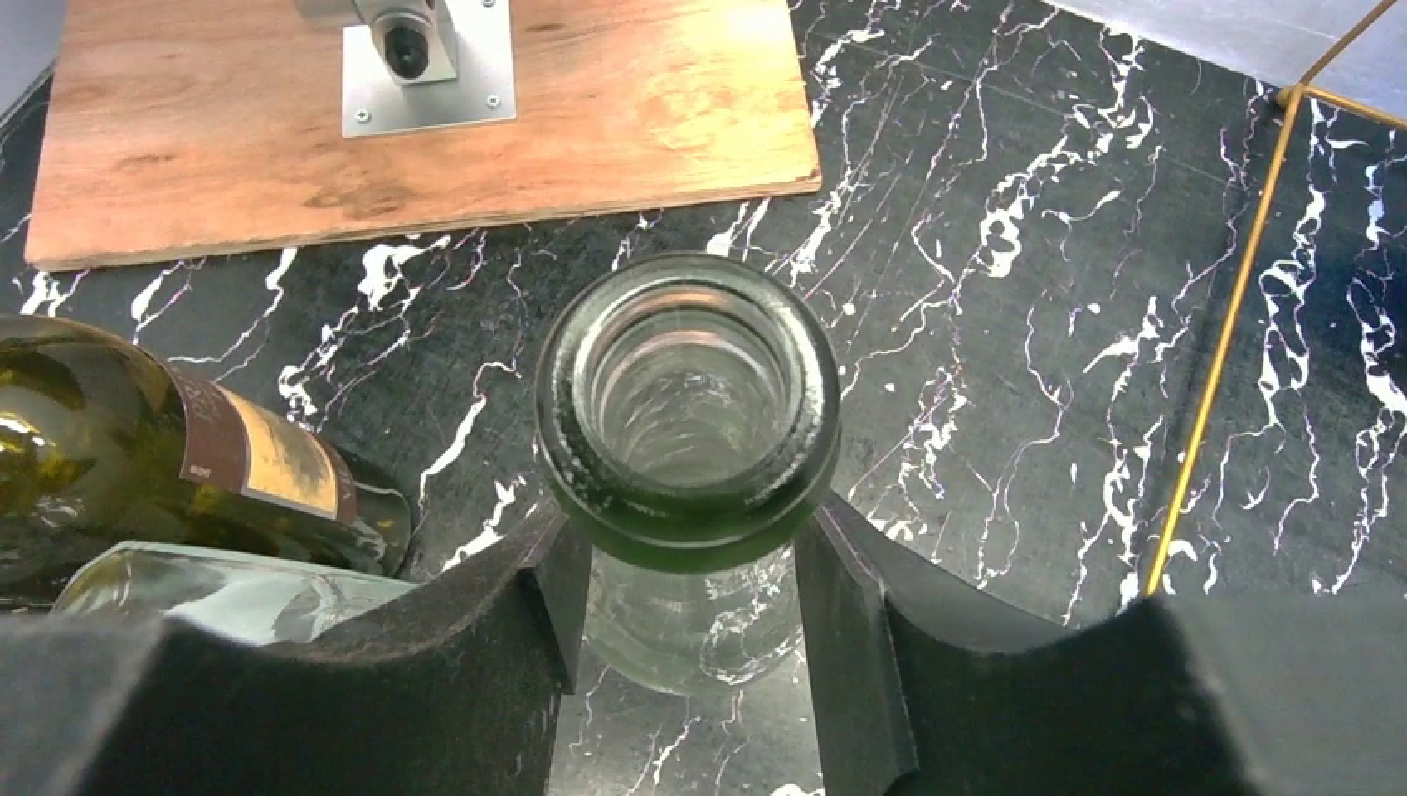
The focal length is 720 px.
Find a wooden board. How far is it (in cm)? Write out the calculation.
Position in the image: (413, 166)
Edges: (44, 137), (799, 69)
Span in pixels = √((799 − 44)² + (137 − 69)²) = 758 px
Actual span ≈ 43.8 cm
Distance = focal length × actual span / span in pixels = 720 × 43.8 / 758 = 41.6 cm
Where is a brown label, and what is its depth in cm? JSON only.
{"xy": [213, 435], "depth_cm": 20.6}
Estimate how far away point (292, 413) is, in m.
0.375
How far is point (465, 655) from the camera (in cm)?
7.3
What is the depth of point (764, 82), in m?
0.424
